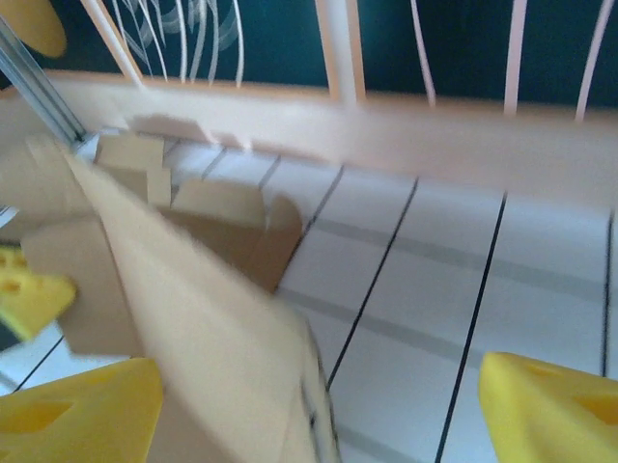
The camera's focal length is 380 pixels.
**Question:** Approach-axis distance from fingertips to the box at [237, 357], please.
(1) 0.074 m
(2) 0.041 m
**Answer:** (1)

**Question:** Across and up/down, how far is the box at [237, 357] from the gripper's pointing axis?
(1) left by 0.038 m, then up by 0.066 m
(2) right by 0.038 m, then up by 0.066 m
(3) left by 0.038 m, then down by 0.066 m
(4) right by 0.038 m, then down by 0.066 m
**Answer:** (3)

